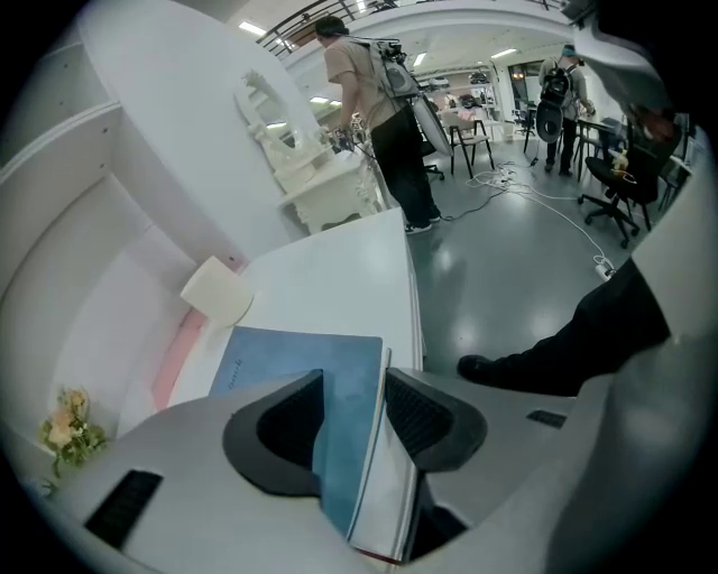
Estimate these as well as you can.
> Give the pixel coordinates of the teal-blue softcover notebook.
<295, 357>
